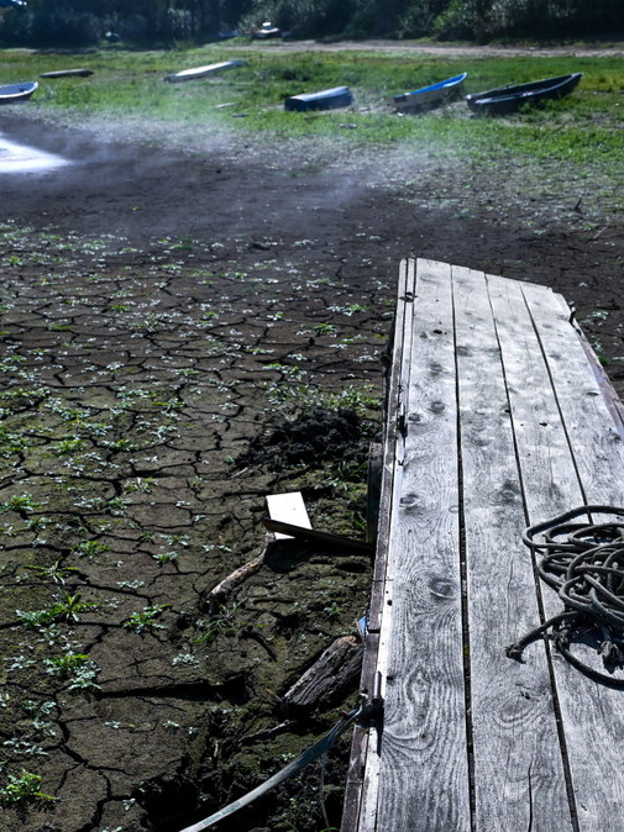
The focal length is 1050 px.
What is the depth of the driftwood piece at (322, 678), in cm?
369.9
